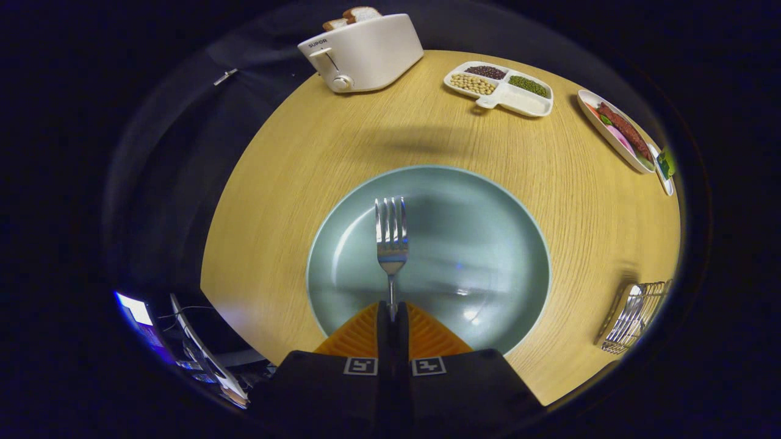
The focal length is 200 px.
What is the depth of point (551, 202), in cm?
15.2
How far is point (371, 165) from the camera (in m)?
0.213
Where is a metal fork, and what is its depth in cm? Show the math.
Position in the image: (388, 212)
Edges: (378, 259), (407, 258)
Apparent span = √((407 - 378)² + (259 - 258)²) = 29 px
Real span ≈ 2.4 cm
Depth = focal length · real span / apparent span = 200 · 2.4 / 29 = 16.6 cm
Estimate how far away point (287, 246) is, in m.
0.217
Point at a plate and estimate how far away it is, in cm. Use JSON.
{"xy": [473, 276], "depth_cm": 15.3}
